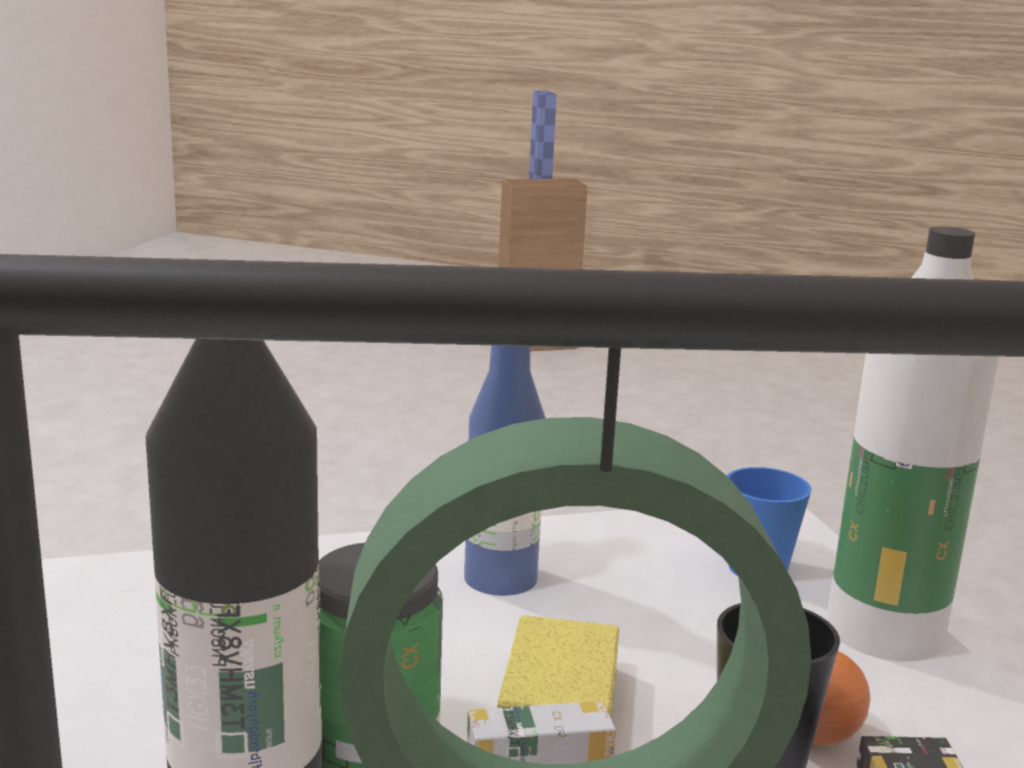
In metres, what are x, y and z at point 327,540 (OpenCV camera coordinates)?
(-0.157, 0.133, 1.018)

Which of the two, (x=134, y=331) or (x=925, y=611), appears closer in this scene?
(x=134, y=331)

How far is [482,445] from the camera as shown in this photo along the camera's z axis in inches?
9.34

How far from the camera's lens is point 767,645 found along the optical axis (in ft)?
0.770

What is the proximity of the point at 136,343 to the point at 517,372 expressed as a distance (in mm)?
2803

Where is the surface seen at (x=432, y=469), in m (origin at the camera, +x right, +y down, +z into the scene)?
(-0.016, 0.017, 0.240)

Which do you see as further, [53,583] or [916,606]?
[53,583]

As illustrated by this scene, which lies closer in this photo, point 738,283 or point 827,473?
point 738,283

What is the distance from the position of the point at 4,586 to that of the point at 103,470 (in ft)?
8.384

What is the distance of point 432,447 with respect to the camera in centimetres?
283.4

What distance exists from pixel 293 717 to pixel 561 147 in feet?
12.292

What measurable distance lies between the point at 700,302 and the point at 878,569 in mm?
711

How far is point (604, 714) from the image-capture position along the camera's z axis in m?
0.676

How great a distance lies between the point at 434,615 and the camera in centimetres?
70.6

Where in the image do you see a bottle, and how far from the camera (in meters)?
[911,486], 0.832 meters

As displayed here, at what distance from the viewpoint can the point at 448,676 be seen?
0.834m

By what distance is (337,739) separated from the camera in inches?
28.03

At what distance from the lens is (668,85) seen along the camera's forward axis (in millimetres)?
4069
